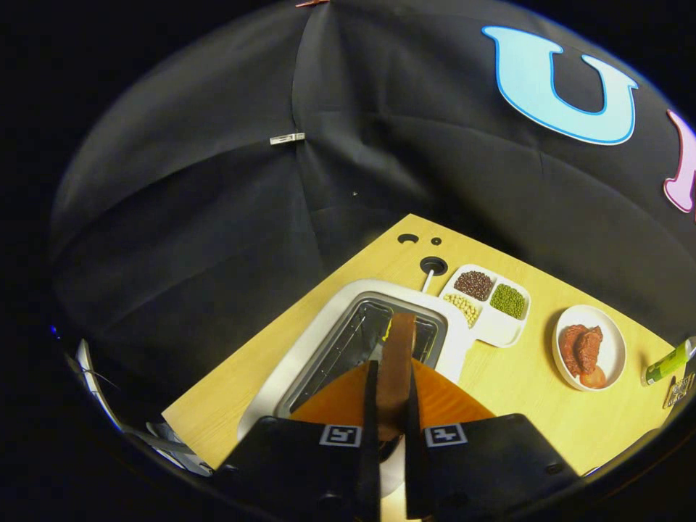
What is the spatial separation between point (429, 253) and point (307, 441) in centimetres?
46.1

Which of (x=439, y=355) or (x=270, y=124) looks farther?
(x=270, y=124)

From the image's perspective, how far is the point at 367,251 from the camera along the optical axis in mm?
498

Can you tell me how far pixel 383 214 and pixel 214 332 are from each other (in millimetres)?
714

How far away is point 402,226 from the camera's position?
560 mm

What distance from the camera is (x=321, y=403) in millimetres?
91

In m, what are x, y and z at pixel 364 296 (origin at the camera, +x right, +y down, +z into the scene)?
(0.013, 0.034, 0.200)

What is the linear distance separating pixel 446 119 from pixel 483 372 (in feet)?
1.796

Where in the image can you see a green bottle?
[670, 360]

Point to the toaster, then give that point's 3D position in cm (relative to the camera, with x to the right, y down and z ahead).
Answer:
(330,348), at (-1.6, 7.4, 16.8)

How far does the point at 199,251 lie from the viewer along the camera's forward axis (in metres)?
0.568

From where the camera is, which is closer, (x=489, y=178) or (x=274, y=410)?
(x=274, y=410)

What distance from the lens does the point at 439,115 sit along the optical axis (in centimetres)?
39.1

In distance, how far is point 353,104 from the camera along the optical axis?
500 mm

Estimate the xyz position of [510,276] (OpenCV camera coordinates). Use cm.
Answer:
(31.8, 3.3, 39.1)

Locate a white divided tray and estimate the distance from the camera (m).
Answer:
[504,333], 0.291 m

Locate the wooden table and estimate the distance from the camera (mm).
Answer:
[526,391], 216 mm

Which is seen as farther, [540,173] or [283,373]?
[540,173]

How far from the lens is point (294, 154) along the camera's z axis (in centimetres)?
65.8

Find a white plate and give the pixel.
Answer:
[609, 341]

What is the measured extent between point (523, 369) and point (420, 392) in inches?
11.41

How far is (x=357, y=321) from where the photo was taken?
0.619ft
